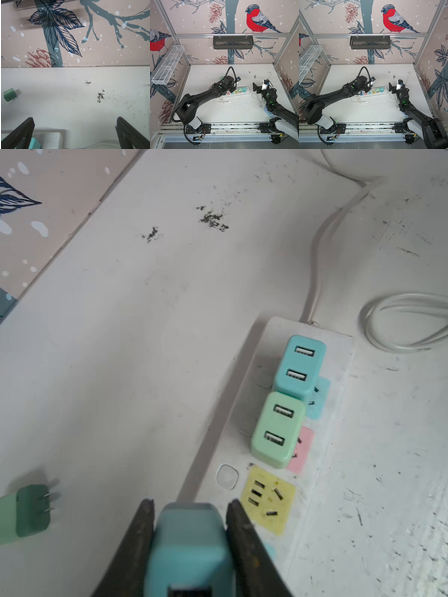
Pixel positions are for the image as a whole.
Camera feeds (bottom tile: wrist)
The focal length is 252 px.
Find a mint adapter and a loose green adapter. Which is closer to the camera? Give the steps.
Mint adapter: pixel (279, 431), depth ~ 16.3 cm
Loose green adapter: pixel (20, 513), depth ~ 24.0 cm
Compare the depths: 16.3 < 24.0
Closer to the camera: mint adapter
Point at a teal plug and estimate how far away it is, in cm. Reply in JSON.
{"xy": [188, 545], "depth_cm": 7.2}
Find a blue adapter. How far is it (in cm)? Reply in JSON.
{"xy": [299, 368], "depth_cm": 17.2}
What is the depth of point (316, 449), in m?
0.193
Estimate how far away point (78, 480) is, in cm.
26.5
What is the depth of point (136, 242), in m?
0.378
